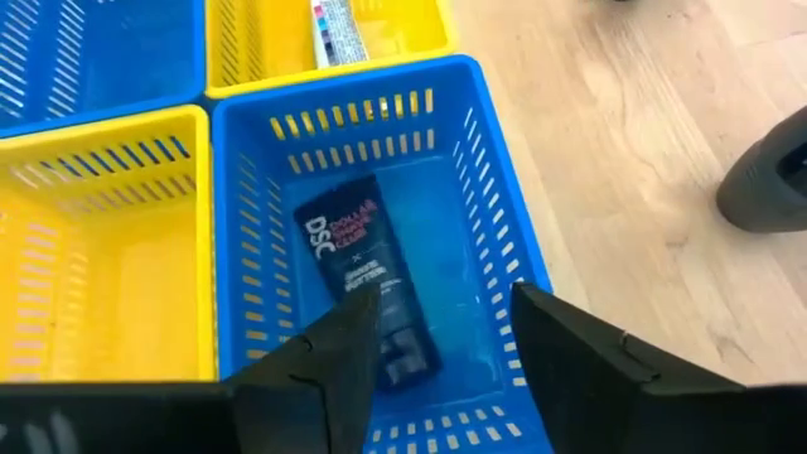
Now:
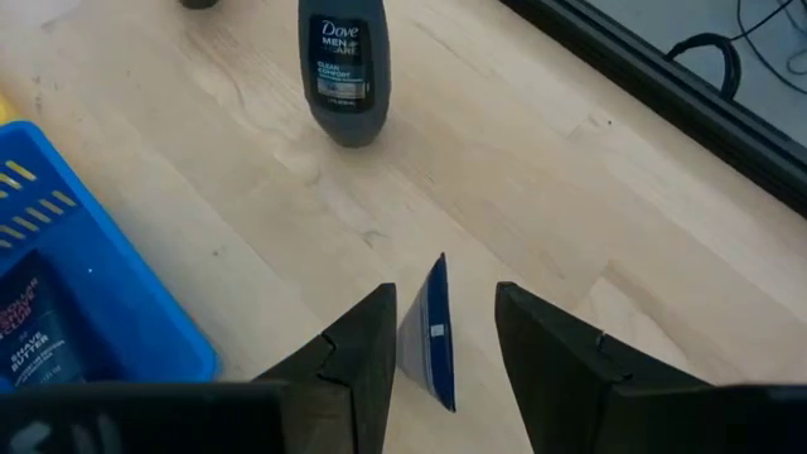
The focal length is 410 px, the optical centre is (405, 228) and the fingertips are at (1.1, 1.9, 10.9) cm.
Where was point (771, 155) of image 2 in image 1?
out of view
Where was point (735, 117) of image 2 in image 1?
out of view
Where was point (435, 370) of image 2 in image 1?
out of view
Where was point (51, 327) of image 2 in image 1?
[385, 260]
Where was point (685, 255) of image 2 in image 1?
out of view
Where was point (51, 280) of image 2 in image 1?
[383, 215]
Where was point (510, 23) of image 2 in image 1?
out of view
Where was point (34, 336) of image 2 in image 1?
[369, 263]
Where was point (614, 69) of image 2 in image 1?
out of view
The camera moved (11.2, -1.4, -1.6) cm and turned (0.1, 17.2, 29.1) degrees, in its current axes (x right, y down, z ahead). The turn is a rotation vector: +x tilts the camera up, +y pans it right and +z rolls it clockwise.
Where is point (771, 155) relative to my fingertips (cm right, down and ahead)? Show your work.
In image 1: out of view, so can't triangulate
Depth ≈ 24.8 cm
Right of the camera ≈ 22.4 cm
Down from the camera ≈ -4.5 cm
Offset = (right, down, depth) - fingertips = (22.4, -4.5, 24.8) - (1.1, 1.9, 10.9) = (21.3, -6.4, 13.9) cm
If I closed now, would that point be between the fingertips? no
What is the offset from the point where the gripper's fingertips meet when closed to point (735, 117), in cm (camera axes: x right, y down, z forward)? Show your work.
In image 1: out of view, so can't triangulate
Depth ≈ 25.6 cm
Right of the camera ≈ 20.9 cm
Down from the camera ≈ -7.0 cm
Offset = (right, down, depth) - fingertips = (20.9, -7.0, 25.6) - (1.1, 1.9, 10.9) = (19.8, -8.9, 14.7) cm
If I closed now, would that point be between the fingertips? no
